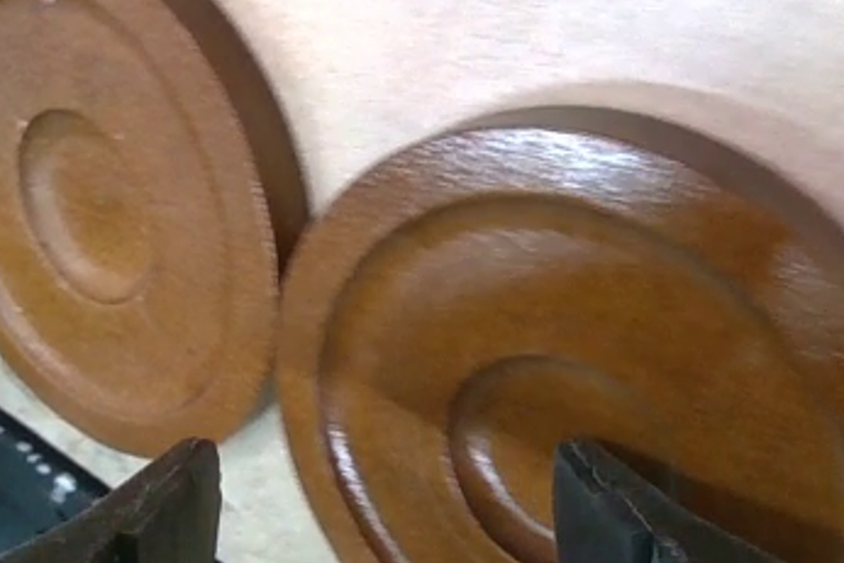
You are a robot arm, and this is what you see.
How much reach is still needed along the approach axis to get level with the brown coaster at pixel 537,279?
around 0.013 metres

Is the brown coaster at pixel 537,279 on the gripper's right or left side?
right

